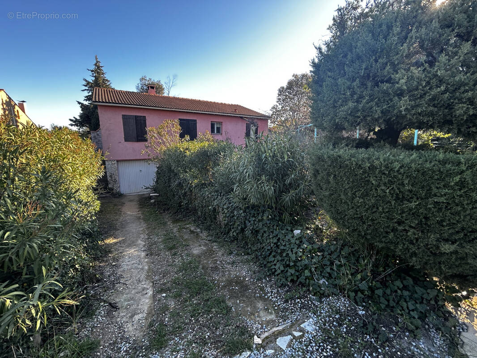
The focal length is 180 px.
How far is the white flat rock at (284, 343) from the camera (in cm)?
192.9
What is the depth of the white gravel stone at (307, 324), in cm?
208.6
